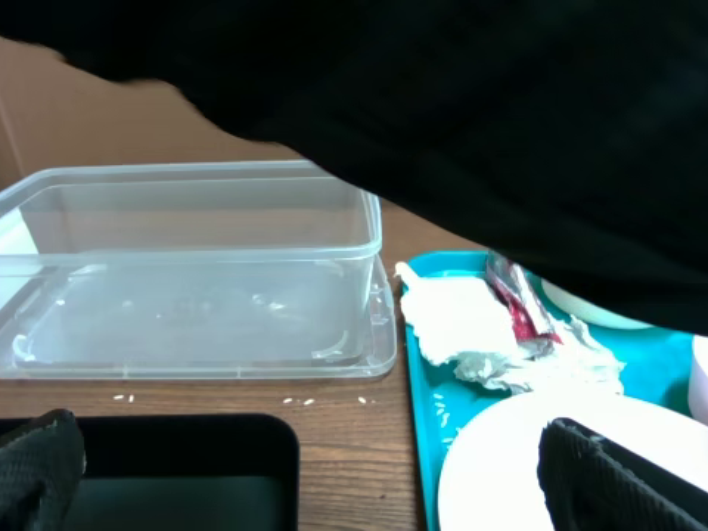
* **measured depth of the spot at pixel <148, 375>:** 13.5 inches.
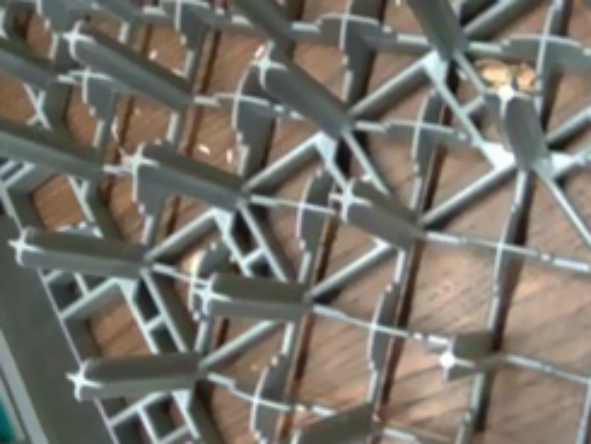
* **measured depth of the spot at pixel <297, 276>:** 12.3 inches.
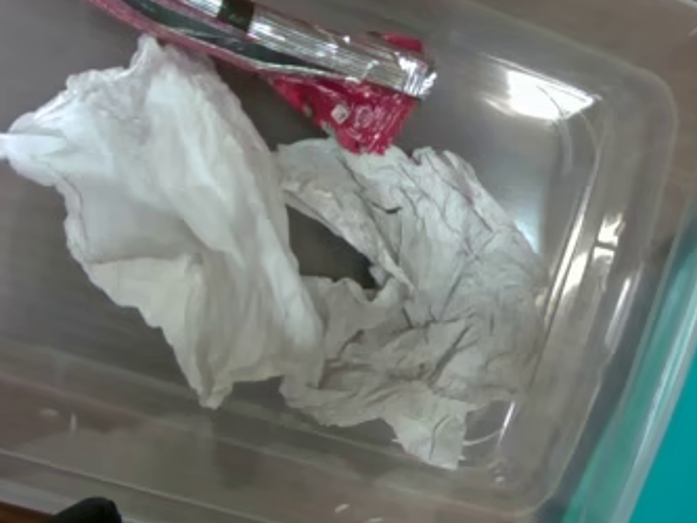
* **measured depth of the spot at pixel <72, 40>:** 11.0 inches.
